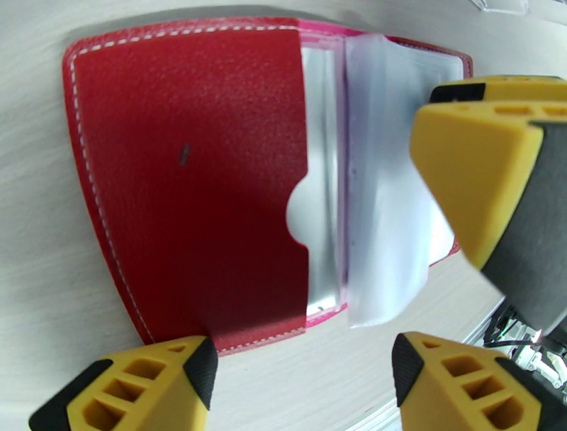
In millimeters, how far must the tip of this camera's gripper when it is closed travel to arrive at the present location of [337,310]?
29

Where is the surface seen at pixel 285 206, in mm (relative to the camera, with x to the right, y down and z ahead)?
(-2, -2, 85)

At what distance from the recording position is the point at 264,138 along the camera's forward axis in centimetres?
7.5

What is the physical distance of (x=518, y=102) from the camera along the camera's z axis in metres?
0.05

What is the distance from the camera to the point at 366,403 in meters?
0.17

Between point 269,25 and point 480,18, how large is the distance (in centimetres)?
13.7

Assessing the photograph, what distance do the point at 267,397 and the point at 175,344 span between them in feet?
0.22

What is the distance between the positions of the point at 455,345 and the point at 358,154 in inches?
2.62

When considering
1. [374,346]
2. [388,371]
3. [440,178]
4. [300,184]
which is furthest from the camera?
[388,371]

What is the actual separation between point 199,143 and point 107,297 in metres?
0.05

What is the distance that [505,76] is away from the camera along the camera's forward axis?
0.282 feet

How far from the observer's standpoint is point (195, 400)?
0.240ft

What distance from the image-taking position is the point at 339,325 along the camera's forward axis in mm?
123

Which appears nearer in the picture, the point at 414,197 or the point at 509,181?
the point at 509,181

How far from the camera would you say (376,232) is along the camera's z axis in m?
0.10

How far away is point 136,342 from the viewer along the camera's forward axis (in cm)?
7.8

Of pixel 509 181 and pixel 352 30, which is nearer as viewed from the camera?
pixel 509 181

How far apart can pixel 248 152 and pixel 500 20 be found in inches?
7.65

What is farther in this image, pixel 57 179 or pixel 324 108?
pixel 324 108

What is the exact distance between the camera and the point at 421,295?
15.2cm

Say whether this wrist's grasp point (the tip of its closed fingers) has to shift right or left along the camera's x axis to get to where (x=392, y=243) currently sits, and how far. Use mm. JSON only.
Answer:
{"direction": "right", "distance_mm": 33}

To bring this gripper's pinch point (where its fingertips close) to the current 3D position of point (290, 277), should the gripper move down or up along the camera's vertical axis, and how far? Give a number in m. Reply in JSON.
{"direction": "up", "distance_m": 0.028}

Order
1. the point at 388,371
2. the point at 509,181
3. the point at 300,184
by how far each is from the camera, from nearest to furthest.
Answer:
the point at 509,181 < the point at 300,184 < the point at 388,371

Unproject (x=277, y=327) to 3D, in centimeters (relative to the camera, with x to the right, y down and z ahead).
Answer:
(-0.5, 4.1, 10.0)

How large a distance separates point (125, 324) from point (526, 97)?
153 mm

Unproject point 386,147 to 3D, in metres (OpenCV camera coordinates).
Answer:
(0.029, -0.020, 0.088)

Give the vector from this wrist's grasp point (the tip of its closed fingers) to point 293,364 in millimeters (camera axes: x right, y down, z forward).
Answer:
(-2, 18, 27)
